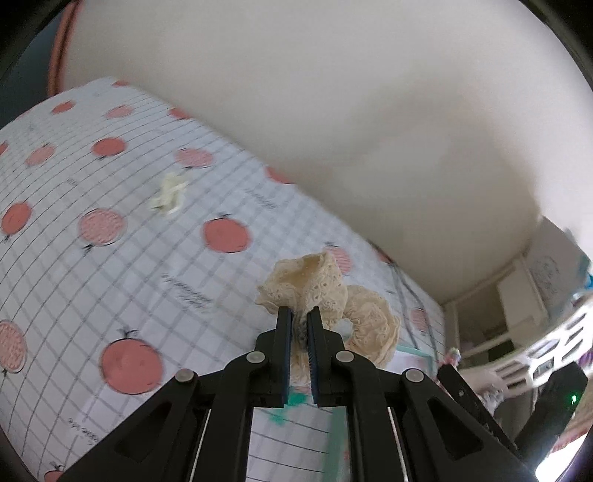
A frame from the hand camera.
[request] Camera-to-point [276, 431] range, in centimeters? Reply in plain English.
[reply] 20.4 cm, roughly.
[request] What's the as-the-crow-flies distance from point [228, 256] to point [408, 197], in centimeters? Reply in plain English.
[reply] I get 42.1 cm.
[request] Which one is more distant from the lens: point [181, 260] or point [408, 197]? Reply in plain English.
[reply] Point [408, 197] sits farther back.
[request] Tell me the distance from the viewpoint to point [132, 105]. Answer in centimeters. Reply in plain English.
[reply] The camera is 35.1 cm from point [132, 105].
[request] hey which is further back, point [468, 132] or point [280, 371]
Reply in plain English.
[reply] The more distant is point [468, 132].
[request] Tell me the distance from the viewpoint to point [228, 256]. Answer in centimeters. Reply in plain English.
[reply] Approximately 30.1 cm.
